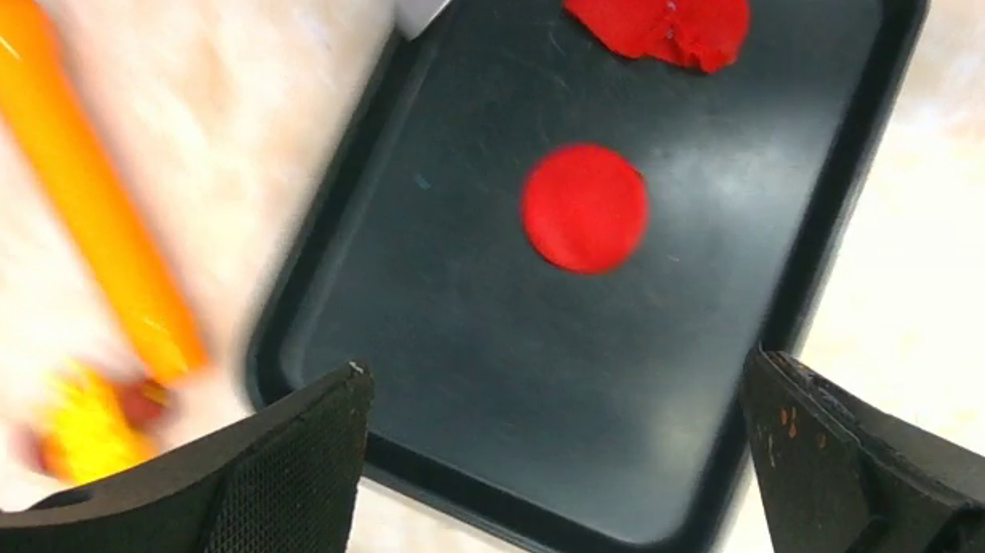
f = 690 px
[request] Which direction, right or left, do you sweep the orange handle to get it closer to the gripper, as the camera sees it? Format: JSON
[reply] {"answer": "right"}
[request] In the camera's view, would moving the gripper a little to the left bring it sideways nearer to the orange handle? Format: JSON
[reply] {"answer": "yes"}
